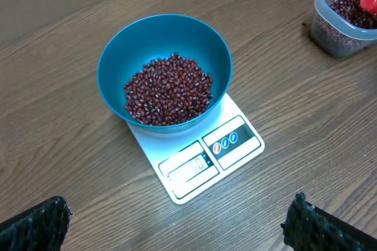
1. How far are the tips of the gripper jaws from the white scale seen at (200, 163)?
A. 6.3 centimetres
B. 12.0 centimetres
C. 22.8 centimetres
C
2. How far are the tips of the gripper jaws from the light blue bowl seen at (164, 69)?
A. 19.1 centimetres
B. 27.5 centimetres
B
